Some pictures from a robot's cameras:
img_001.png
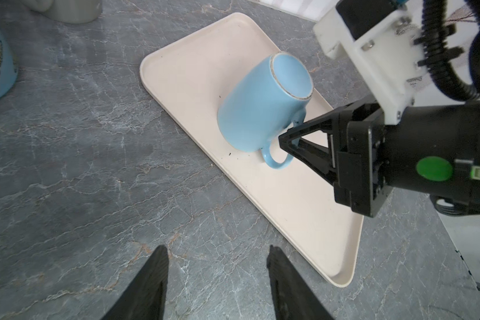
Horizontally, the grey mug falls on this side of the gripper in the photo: left
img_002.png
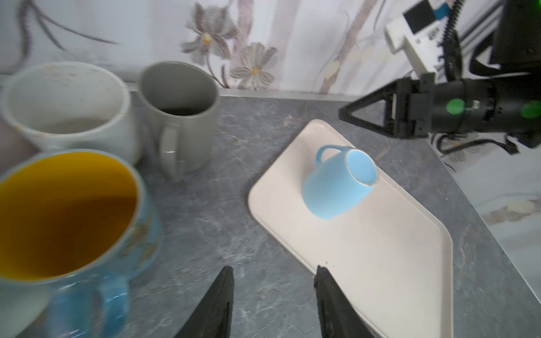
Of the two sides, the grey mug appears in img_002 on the left.
